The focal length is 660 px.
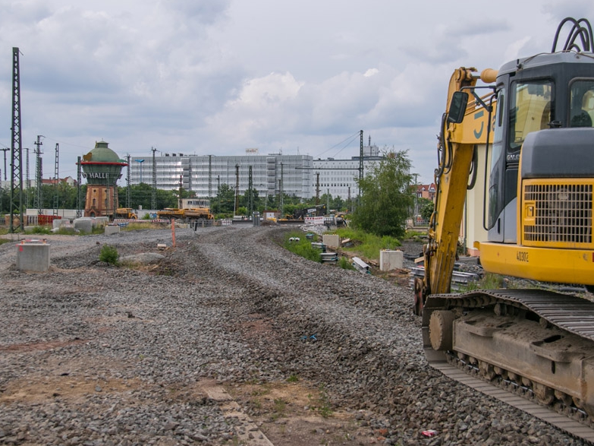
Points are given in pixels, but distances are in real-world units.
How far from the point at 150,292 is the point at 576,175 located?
44.4 feet

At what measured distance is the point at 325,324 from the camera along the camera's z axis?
1188 cm

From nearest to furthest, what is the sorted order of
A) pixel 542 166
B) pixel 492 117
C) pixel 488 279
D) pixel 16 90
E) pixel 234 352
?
1. pixel 542 166
2. pixel 492 117
3. pixel 234 352
4. pixel 488 279
5. pixel 16 90

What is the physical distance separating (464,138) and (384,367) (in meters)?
3.15

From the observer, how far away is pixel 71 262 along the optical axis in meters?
23.1

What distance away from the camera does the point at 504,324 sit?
265 inches

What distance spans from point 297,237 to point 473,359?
31.3 metres

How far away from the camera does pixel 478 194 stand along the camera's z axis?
25664 mm

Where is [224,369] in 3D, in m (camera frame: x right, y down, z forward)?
(-1.01, 2.04, 9.19)

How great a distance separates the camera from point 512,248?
6134 millimetres

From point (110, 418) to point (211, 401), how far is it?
1.25 meters

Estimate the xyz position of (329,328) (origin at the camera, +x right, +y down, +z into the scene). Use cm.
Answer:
(57, 185, 1157)

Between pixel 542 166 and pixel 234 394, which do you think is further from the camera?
pixel 234 394

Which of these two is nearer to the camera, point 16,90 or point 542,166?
point 542,166

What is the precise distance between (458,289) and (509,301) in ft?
33.2

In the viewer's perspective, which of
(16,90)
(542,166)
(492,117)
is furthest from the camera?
(16,90)

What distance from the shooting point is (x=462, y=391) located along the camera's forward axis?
712 centimetres

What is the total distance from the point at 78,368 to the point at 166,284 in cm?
1055

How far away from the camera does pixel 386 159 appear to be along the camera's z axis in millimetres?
42148

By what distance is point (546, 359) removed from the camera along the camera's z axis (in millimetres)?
5740

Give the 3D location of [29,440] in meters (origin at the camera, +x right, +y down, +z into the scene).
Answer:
(-2.37, 1.92, 5.83)

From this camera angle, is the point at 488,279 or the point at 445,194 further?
the point at 488,279

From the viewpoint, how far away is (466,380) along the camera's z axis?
7034 millimetres
